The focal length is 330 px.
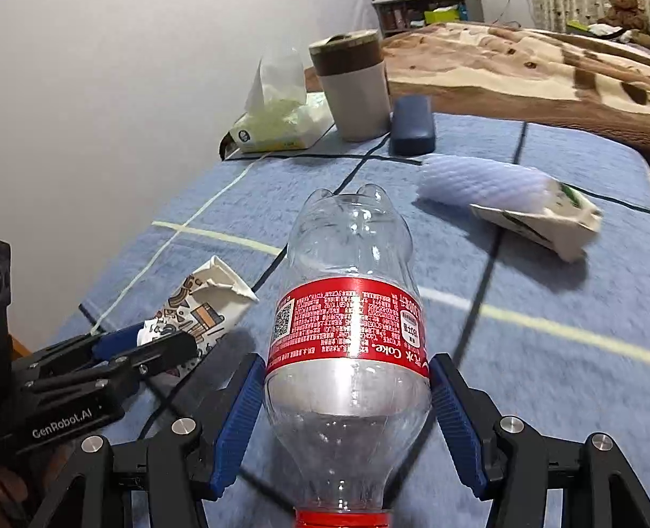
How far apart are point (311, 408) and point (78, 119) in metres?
1.271

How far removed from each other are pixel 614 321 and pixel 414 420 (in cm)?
15.5

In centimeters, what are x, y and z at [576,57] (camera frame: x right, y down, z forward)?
(73.6, -63.9, 62.2)

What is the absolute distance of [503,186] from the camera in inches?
8.01

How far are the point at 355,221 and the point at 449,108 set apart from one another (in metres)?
0.483

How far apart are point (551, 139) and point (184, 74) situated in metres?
1.326

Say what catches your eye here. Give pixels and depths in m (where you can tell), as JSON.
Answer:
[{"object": "white foam sleeve", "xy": [485, 181], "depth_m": 0.216}, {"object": "flattened carton", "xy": [543, 220], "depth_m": 0.176}, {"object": "cup", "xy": [200, 304], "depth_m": 0.192}, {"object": "clear plastic Coke bottle", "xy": [352, 257]}]

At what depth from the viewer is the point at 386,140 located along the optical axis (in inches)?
14.89

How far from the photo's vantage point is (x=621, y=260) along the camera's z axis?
6.53 inches

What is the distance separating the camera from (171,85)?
1082 mm

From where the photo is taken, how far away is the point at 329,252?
13.1 centimetres

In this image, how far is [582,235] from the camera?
0.164m

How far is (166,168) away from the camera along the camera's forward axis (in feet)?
3.900

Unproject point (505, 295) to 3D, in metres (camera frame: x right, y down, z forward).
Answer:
(0.113, 0.019, 0.185)

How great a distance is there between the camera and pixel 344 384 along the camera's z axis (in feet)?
0.309

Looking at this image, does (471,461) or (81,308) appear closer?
(471,461)

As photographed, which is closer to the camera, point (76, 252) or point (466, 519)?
point (466, 519)
